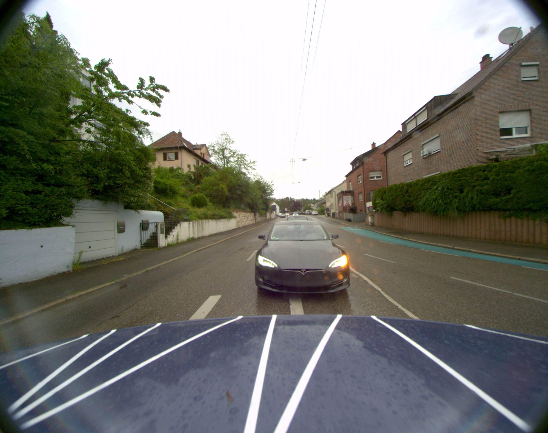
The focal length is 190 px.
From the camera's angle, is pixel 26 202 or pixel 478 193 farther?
pixel 478 193

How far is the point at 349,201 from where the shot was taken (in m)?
29.7

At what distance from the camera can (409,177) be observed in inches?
727

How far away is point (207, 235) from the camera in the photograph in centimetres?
1632

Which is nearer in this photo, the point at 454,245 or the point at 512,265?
the point at 512,265

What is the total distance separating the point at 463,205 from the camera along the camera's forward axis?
10.7m

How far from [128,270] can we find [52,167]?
3.80 metres

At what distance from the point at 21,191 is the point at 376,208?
2205cm

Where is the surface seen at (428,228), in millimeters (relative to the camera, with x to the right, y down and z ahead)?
(10515, 649, 13151)

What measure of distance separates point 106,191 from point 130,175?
121 cm

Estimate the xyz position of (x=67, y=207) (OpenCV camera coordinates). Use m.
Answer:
(-6.60, -0.36, 6.14)

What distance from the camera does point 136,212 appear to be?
10.7 metres

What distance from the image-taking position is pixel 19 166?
5.16m

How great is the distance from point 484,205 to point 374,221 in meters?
10.9

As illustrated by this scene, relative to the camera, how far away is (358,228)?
2010 centimetres

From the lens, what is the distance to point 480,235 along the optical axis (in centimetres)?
1036

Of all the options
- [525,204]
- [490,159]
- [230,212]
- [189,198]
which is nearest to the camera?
[525,204]

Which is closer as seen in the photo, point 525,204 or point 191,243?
point 525,204

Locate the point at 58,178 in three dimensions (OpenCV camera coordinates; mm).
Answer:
(-6743, -1260, 6000)

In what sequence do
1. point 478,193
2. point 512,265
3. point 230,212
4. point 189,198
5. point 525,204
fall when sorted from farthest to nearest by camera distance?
point 230,212
point 189,198
point 478,193
point 525,204
point 512,265

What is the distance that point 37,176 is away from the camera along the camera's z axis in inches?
208

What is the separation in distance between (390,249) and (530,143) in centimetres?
1162

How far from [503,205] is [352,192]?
24691 millimetres
